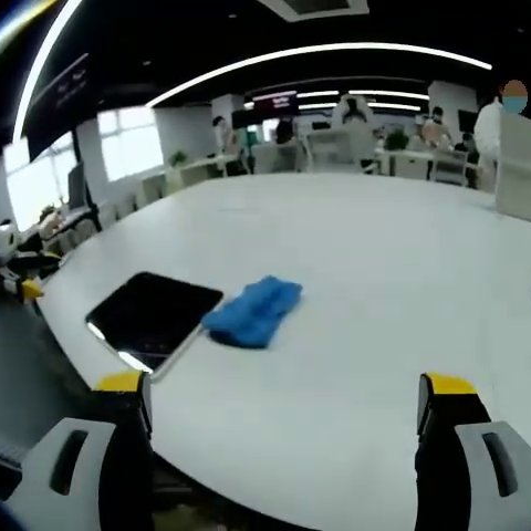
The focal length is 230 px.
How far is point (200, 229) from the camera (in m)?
0.581
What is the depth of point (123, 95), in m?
3.216
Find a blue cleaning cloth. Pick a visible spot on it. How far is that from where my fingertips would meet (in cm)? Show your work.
Where the fingertips would meet: at (292, 364), depth ≈ 12.8 cm
Blue cleaning cloth: at (245, 323), depth ≈ 24.5 cm
Ahead = object depth - fingertip depth = 24.5 - 12.8 = 11.7 cm
Right of the fingertips ≈ -4.1 cm
Down from the fingertips ≈ 0.2 cm
Total distance = √(ahead² + right² + down²) = √(11.7² + (-4.1)² + 0.2²) = 12.4 cm
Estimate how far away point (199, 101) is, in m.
4.947
